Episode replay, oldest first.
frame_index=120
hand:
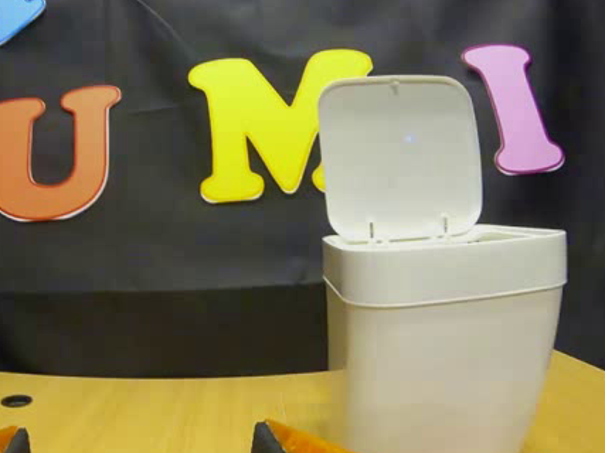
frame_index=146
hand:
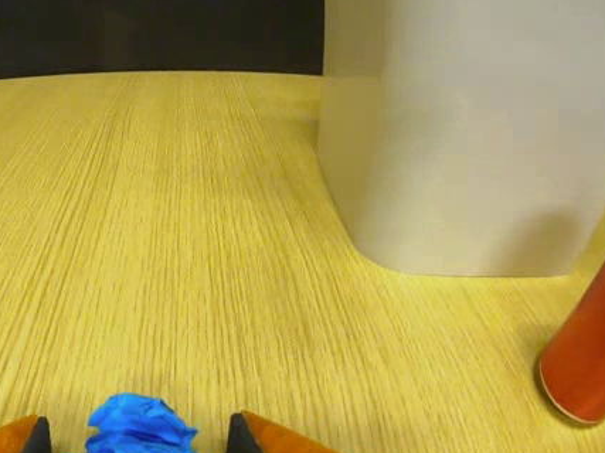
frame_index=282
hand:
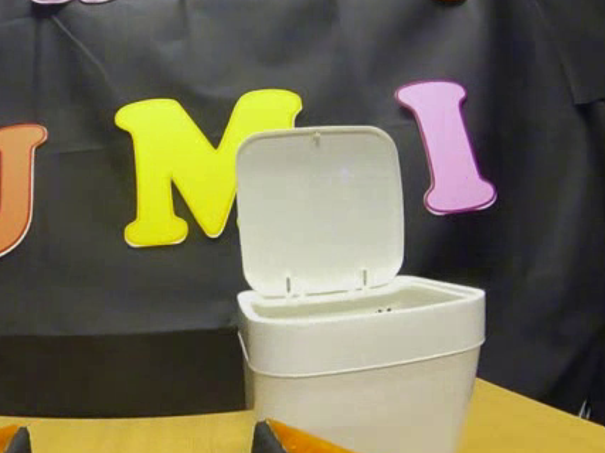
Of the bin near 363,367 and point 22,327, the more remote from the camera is point 22,327.
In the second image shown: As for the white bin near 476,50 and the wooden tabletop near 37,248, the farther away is the wooden tabletop.
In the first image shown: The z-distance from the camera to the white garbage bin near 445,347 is 28.9 cm.
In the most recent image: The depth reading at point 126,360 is 63.3 cm.
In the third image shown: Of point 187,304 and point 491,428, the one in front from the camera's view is point 491,428.
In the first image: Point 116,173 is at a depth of 70.3 cm.
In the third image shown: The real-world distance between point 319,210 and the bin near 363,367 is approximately 22.0 cm.
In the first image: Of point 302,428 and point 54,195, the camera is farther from point 54,195.
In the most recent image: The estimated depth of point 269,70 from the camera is 80.6 cm.
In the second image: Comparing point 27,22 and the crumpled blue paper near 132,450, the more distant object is point 27,22.
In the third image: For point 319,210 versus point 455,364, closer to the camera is point 455,364.
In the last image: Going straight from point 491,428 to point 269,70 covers 76.8 cm.
